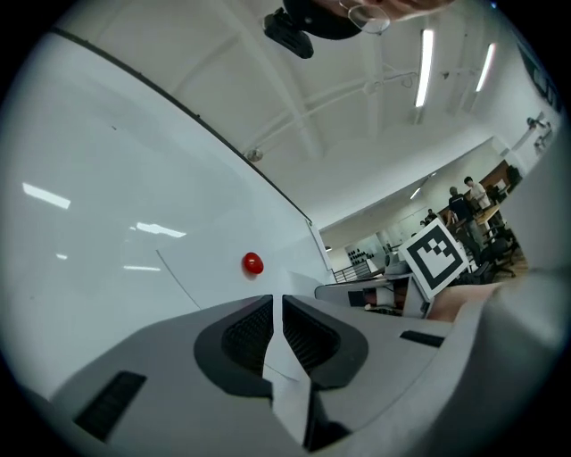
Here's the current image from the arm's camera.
> Between the surface at (247, 220) and the surface at (340, 232), which is further from where the shot was taken?
The surface at (340, 232)
> depth of the surface at (314, 173)
Round it.
~3.1 m
> Is it more than 5 m from the camera to the surface at (328, 194)?
Nope
> Which is the more faraway one, the surface at (217, 268) or the surface at (400, 188)?
The surface at (400, 188)
> Between the surface at (340, 232) and the surface at (314, 173), what's the distance? Round it.
~3.2 m
